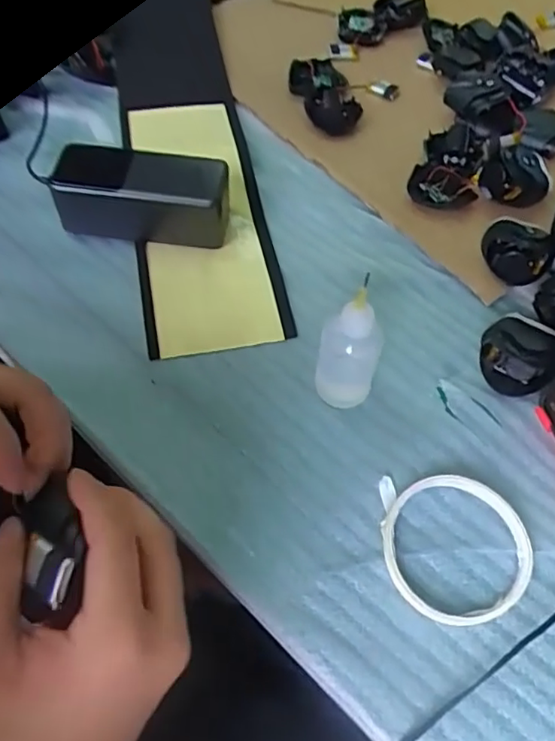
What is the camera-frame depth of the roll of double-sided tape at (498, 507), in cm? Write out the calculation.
Opposite edges: (383, 550), (533, 550)
True size across the line of sight ≈ 8.9 cm
Size in pixels = 533 - 383 = 150 px
Focal length ≈ 590 px
Distance = focal length * true size / size in pixels = 590 * 8.9 / 150 = 35.0 cm
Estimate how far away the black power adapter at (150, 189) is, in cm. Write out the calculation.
Opposite edges: (48, 186), (230, 206)
True size across the line of sight ≈ 14.6 cm
Size in pixels = sqrt((230 - 48)^2 + (206 - 186)^2) = 183 px
Distance = focal length * true size / size in pixels = 590 * 14.6 / 183 = 47.1 cm
